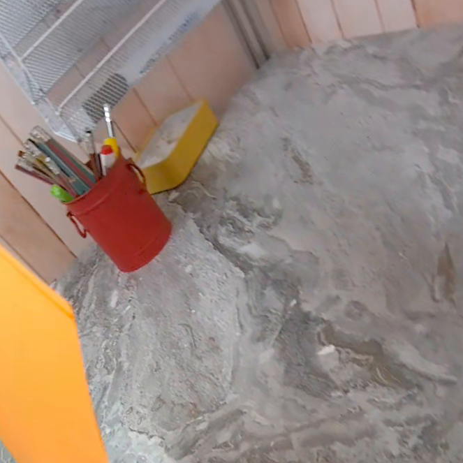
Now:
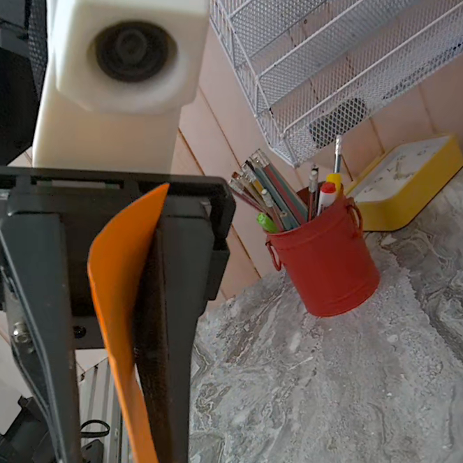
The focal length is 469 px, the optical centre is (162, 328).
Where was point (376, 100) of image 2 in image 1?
[134, 75]
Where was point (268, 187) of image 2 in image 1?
[52, 157]
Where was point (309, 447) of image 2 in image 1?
[139, 379]
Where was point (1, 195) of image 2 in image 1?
moved
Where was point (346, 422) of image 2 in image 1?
[164, 347]
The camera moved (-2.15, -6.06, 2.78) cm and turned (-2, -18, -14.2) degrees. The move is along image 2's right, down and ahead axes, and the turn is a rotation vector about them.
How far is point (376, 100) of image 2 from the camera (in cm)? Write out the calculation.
Same point in image 1: (134, 75)
Lens distortion: small, but non-square pixels can throw off triangulation
Depth: about 56.5 cm
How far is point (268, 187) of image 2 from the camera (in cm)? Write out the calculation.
Same point in image 1: (52, 157)
Lens distortion: small, but non-square pixels can throw off triangulation
Depth: about 51.2 cm
